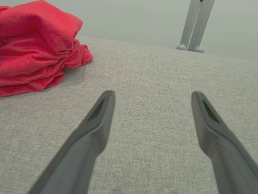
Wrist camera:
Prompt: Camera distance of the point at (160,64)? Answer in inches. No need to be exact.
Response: about 12 inches

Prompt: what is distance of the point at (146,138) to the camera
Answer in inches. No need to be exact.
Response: about 8 inches

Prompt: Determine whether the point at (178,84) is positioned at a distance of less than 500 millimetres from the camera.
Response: yep

